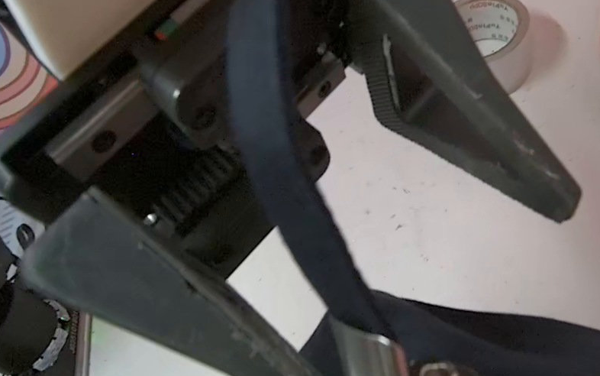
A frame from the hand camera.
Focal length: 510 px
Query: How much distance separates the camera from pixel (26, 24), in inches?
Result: 4.6
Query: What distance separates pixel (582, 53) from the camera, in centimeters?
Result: 44.8
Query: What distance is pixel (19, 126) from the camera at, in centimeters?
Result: 12.5
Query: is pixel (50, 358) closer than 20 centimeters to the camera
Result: no
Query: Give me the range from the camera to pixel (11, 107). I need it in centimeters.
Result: 71.1
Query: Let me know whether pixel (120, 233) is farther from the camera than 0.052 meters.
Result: yes
